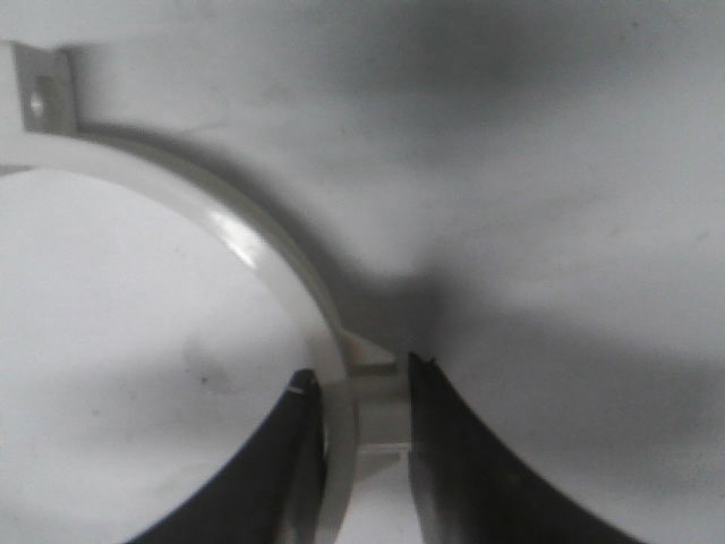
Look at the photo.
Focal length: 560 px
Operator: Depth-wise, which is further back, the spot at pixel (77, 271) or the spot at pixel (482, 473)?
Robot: It would be the spot at pixel (77, 271).
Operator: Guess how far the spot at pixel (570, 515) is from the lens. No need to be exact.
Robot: 6 centimeters, roughly.
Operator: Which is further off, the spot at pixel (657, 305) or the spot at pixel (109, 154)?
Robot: The spot at pixel (657, 305) is farther.
